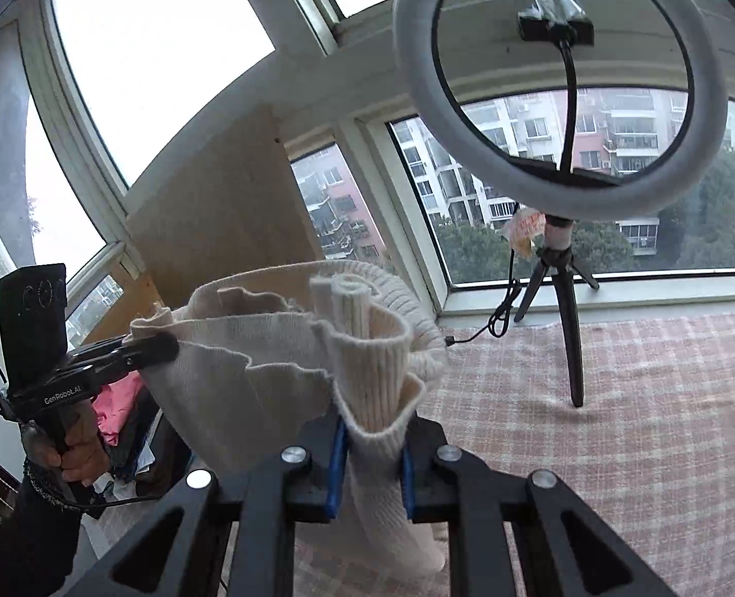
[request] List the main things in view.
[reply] In view are a cream knitted garment, black grippers, a ring light on a tripod, a checked cloth, a hand, windows, and buildings and trees outside.
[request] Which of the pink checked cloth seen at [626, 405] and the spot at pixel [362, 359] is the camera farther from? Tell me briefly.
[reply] The pink checked cloth seen at [626, 405] is farther.
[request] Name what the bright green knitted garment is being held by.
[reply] The knitted garment is cream rather than bright green, and it is being held by black grippers.
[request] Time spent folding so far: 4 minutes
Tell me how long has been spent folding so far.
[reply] 4 minutes
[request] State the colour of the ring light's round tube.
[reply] The ring light's round tube is white.
